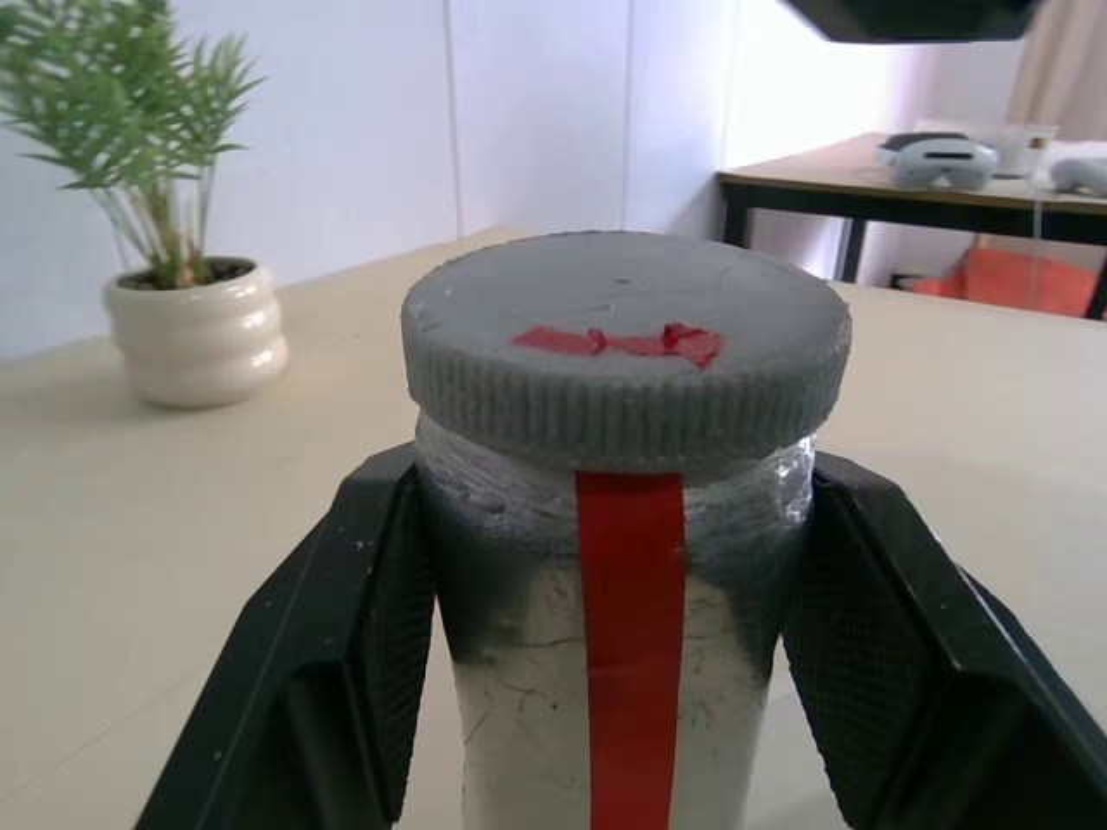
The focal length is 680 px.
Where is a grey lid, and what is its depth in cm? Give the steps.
Location: (627, 346)
Edges: (405, 351), (846, 351)
Span in the image = 846 - 405 = 441 px
True span ≈ 4.4 cm
Depth = focal length × true span / span in the image = 680 × 4.4 / 441 = 6.8 cm
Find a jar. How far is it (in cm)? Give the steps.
Location: (607, 692)
Edges: (429, 531), (805, 531)
Span in the image = 805 - 429 = 376 px
True span ≈ 4.2 cm
Depth = focal length × true span / span in the image = 680 × 4.2 / 376 = 7.6 cm
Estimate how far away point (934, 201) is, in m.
1.038
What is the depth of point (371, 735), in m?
0.063
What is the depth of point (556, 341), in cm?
6.5
